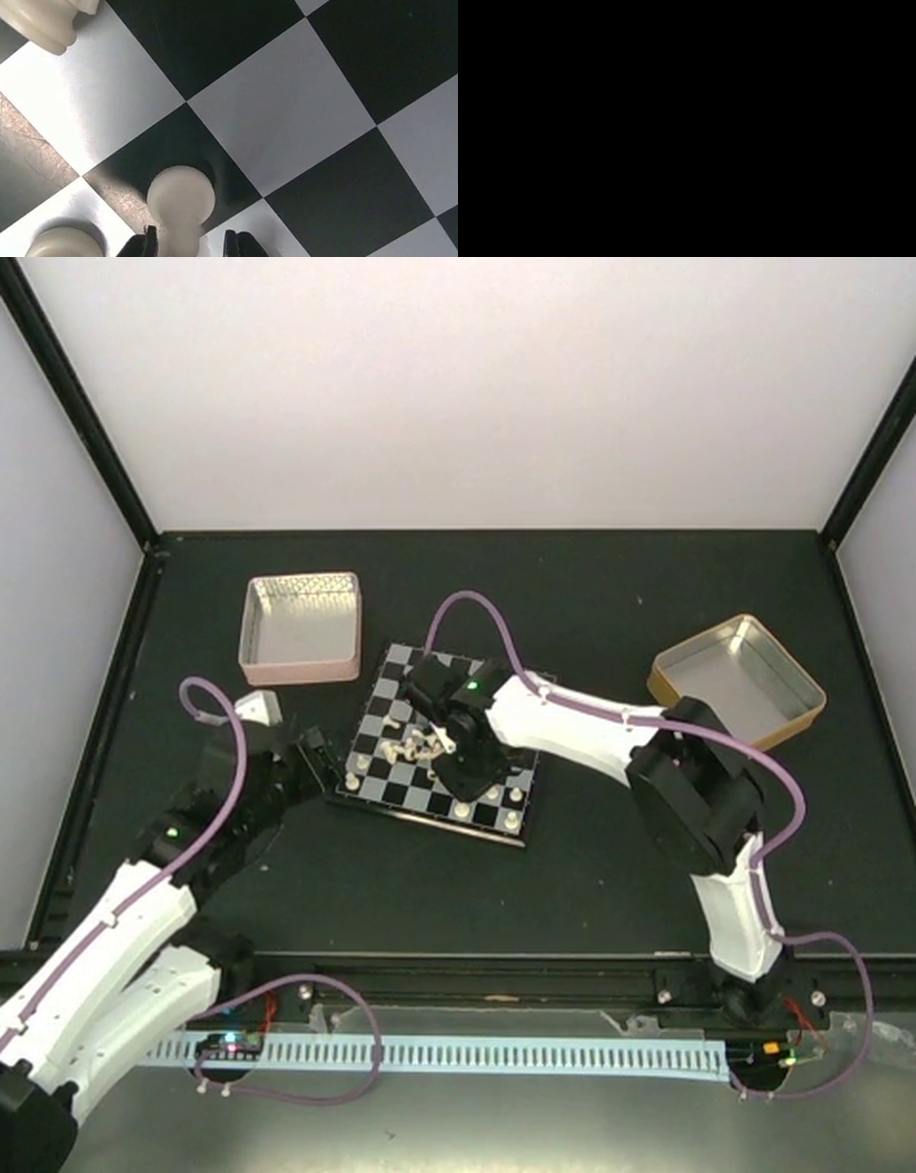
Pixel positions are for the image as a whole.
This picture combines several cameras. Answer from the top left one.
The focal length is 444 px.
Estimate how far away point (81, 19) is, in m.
0.09
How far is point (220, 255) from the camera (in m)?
0.11
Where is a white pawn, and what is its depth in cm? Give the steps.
Pixel: (181, 203)
Edge pixels: (147, 203), (203, 222)
Size in pixels = √((203 − 147)² + (222 − 203)²) = 59 px
Physical size ≈ 1.3 cm
Depth = focal length × physical size / size in pixels = 444 × 1.3 / 59 = 9.8 cm
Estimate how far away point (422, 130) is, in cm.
10.2
